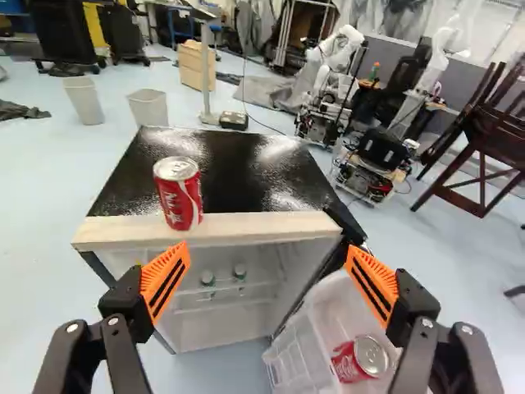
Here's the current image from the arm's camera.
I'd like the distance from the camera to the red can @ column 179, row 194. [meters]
0.270 meters
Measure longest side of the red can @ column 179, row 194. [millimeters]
114 millimeters
